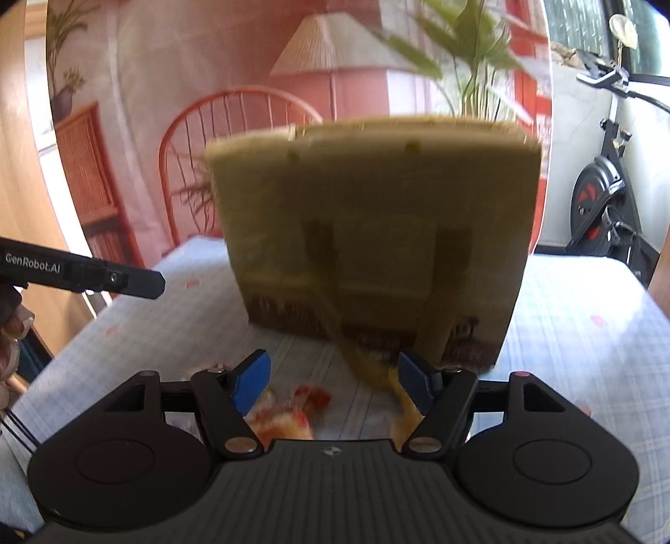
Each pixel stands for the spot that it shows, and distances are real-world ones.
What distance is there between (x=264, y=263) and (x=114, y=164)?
593 millimetres

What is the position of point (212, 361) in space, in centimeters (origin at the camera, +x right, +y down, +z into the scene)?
(-13.8, 9.6, 33.7)

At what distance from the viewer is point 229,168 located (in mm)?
262

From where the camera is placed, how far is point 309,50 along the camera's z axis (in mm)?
476

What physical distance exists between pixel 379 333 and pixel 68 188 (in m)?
0.887

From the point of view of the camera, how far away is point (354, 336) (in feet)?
1.044

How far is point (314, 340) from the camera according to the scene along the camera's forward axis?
1.151 feet

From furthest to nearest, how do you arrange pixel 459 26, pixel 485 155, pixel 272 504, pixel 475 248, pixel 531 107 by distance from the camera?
pixel 531 107 > pixel 459 26 > pixel 475 248 > pixel 485 155 > pixel 272 504

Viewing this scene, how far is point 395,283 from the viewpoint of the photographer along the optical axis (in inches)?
10.29

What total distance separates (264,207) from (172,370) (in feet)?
0.726

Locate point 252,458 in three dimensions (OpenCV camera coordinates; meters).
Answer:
(-0.016, 0.036, 0.054)

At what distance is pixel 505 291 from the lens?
22.8cm

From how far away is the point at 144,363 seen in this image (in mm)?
337

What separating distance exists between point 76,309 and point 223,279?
3.164ft

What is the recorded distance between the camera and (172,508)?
0.036m

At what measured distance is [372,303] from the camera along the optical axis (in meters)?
0.282

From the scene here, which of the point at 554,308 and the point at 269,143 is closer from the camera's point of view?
the point at 269,143

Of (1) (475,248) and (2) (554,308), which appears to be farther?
(2) (554,308)

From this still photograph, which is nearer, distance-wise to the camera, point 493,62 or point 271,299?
point 271,299

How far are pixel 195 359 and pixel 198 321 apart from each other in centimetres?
7.6

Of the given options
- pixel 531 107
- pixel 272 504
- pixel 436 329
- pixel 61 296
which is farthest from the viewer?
pixel 61 296

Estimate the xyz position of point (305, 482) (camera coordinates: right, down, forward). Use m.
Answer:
(-0.004, 0.035, 0.046)

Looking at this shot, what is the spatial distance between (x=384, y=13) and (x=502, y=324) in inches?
22.62
